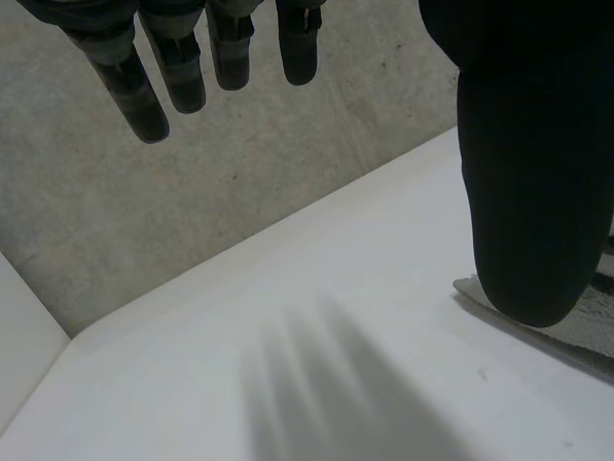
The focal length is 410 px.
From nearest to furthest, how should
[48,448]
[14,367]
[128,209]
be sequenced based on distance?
[48,448], [14,367], [128,209]

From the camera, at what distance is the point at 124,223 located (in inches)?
25.19

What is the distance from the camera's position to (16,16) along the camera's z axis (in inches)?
21.88

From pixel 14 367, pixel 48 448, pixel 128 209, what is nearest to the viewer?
pixel 48 448

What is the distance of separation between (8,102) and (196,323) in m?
0.43

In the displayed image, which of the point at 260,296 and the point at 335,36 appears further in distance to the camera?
the point at 335,36

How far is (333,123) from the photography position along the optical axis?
678 millimetres

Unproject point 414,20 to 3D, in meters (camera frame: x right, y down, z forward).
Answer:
(0.180, -0.351, 0.672)

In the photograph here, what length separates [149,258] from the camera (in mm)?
659

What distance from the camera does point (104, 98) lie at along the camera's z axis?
59.8cm

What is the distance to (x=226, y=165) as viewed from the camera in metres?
0.66

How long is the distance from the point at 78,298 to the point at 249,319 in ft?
1.30

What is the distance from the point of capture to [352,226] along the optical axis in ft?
1.66

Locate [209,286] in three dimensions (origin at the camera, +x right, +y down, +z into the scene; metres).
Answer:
(-0.133, 0.077, 0.551)

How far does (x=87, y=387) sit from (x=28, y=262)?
11.69 inches

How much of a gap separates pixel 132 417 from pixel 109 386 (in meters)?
0.10

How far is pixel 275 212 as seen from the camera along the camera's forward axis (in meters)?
0.69

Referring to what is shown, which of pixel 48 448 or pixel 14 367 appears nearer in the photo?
pixel 48 448

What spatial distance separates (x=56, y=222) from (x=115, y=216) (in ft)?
0.28

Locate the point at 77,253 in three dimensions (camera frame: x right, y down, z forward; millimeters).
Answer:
(-359, 37, 634)

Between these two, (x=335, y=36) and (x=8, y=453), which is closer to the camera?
(x=8, y=453)

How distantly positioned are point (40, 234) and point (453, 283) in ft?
2.01

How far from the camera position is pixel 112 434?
0.32m
